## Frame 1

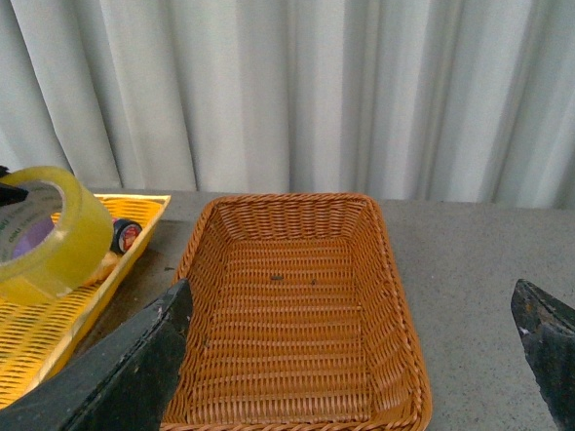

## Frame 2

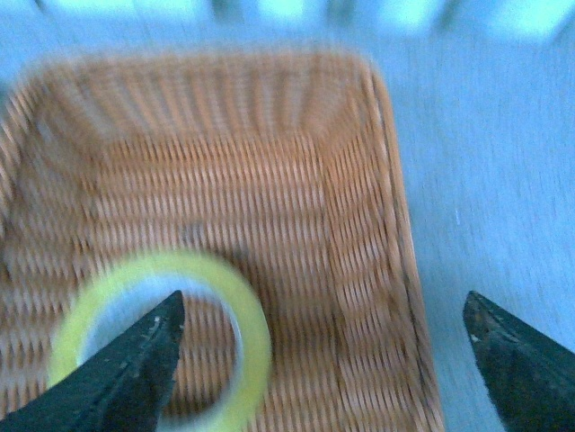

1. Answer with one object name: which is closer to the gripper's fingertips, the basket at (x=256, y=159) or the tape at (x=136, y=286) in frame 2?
tape
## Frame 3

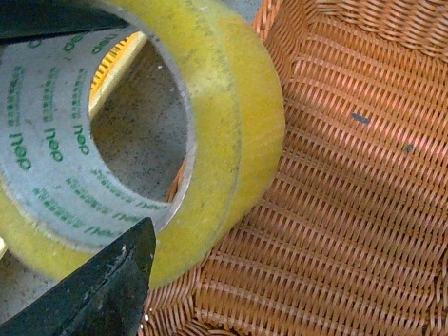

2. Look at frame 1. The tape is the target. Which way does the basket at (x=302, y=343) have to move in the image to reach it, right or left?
left
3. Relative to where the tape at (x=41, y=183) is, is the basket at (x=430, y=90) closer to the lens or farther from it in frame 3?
farther
